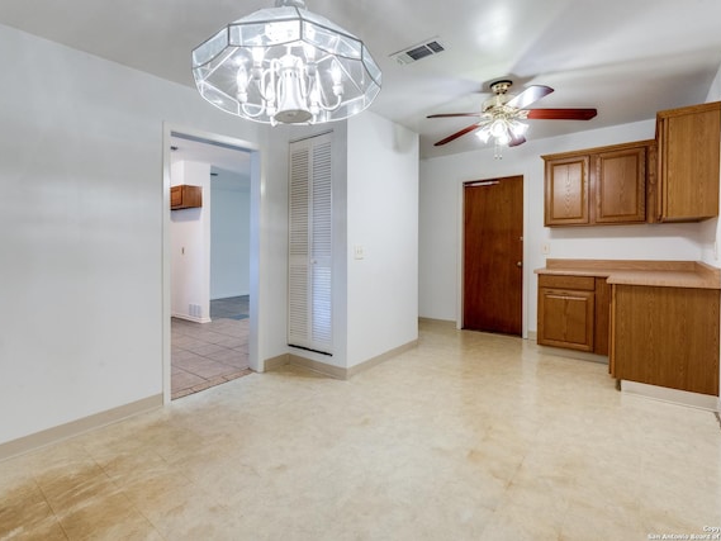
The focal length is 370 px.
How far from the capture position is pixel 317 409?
2740mm

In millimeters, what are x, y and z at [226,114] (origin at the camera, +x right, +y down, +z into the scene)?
(-1168, -1350, 3145)

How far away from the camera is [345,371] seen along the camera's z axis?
11.0 ft

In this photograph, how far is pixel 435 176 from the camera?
559 centimetres

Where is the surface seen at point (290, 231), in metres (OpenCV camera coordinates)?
(-0.72, -0.40, 3.76)

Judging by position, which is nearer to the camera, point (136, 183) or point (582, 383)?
point (136, 183)

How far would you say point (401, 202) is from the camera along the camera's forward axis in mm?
4096

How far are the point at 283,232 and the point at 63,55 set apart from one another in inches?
81.1

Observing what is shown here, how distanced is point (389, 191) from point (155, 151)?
2.20m

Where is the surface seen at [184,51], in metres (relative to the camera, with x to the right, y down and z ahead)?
(-1.17, -1.45, 2.40)

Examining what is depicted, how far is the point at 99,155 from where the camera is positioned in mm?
2431

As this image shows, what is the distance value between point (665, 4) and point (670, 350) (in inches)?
91.4

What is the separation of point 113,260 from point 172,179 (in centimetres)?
387

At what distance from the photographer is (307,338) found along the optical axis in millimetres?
3635

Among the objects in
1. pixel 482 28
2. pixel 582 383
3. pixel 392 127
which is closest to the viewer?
pixel 482 28

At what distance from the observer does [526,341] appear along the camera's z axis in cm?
471

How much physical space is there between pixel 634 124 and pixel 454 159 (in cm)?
207

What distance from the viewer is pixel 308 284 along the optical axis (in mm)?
3622

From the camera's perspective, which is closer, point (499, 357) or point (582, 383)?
point (582, 383)

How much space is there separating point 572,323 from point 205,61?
405cm

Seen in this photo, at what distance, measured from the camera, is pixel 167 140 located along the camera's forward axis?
2.78m

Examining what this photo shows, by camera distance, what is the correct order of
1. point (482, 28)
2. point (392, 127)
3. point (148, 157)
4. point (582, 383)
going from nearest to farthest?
point (482, 28), point (148, 157), point (582, 383), point (392, 127)
